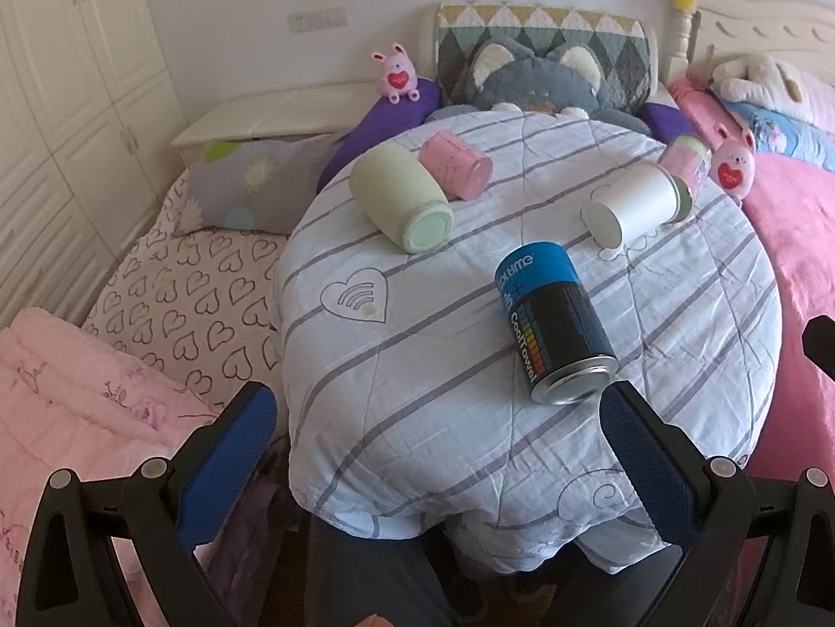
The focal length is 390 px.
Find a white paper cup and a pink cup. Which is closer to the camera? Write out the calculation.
White paper cup: at (639, 202), depth ≈ 33.6 cm
Pink cup: at (463, 170), depth ≈ 40.2 cm
Compare the depths: 33.6 < 40.2
Answer: white paper cup
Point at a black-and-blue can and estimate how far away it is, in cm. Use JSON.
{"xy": [562, 342], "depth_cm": 23.8}
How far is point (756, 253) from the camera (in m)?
0.340
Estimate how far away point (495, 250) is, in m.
0.375
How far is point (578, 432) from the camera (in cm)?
24.6
